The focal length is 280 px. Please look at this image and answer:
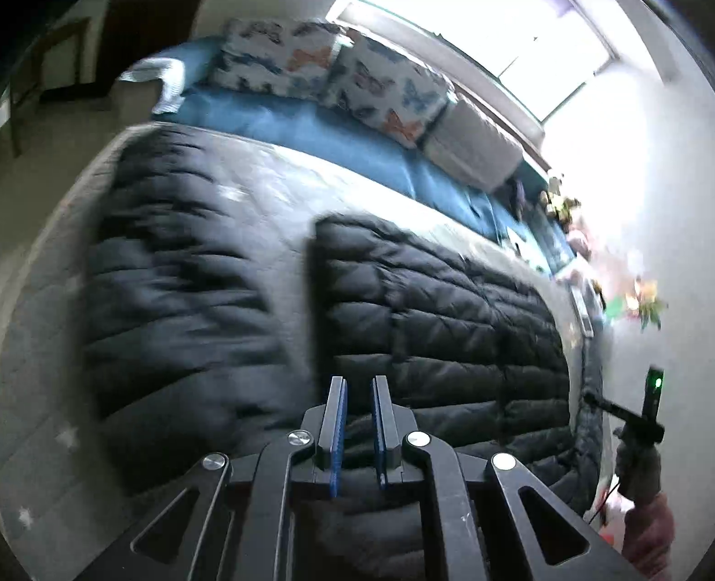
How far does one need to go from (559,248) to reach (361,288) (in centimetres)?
211.6

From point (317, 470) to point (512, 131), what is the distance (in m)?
2.683

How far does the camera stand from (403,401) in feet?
0.757

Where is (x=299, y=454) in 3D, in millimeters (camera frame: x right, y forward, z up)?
(-16, 66, -45)

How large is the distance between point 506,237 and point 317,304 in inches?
63.45

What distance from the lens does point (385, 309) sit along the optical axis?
273 mm

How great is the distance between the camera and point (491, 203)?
5.565 ft

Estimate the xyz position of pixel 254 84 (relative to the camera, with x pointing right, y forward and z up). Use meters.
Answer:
(-0.517, 1.074, 1.061)

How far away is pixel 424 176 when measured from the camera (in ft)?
4.561

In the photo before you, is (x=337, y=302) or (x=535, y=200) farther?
(x=535, y=200)

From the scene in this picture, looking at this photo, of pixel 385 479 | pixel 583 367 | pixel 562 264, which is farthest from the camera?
pixel 562 264

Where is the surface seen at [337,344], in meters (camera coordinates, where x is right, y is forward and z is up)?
(-0.018, 0.244, -0.048)

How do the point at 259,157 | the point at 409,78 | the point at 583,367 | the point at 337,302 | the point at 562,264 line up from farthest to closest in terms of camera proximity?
the point at 562,264
the point at 409,78
the point at 583,367
the point at 259,157
the point at 337,302

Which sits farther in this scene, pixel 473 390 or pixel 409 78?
pixel 409 78

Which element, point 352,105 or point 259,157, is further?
point 352,105

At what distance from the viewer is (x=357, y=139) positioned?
4.077ft

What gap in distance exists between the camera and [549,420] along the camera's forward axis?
0.324m

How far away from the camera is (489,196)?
1760mm

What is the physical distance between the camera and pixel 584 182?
5.712ft

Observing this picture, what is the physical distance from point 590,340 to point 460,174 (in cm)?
137.1

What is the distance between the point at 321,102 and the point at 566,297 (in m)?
1.471

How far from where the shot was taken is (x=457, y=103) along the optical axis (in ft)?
4.478

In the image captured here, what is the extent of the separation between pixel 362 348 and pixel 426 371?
0.068 meters
